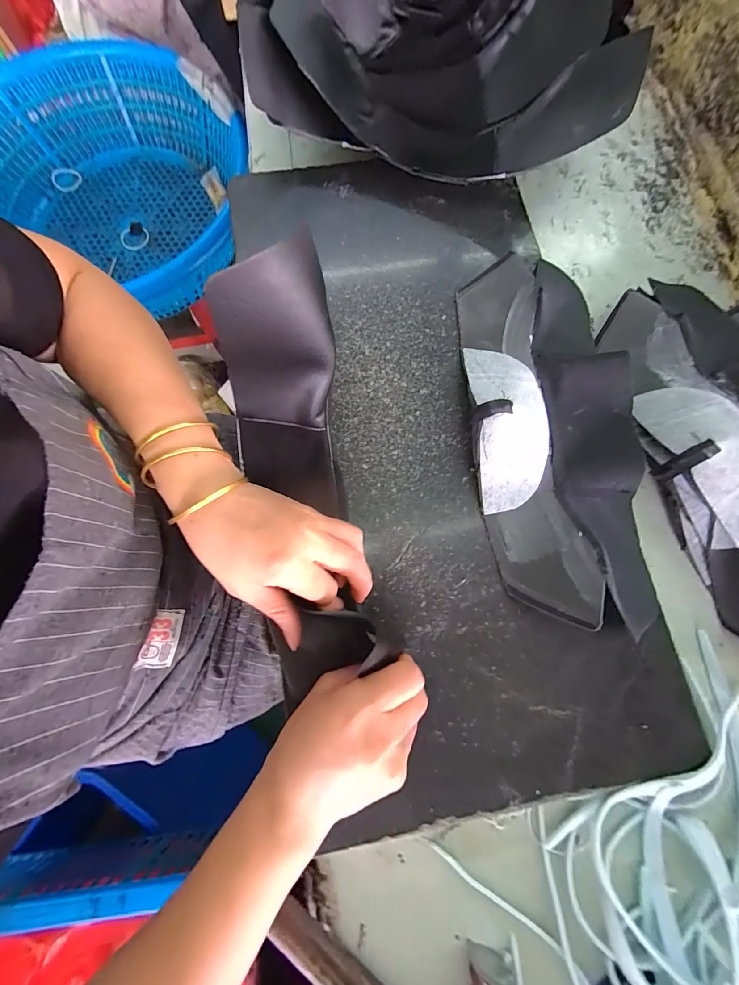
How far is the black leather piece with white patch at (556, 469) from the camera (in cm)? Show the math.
Opposite edges: (541, 259), (589, 630)
True span: about 31.0 cm
Apparent span = sqrt((589 - 541)^2 + (630 - 259)^2) = 374 px
Focal length: about 350 px
Distance from the camera = focal length * true span / apparent span = 350 * 31.0 / 374 = 29.0 cm
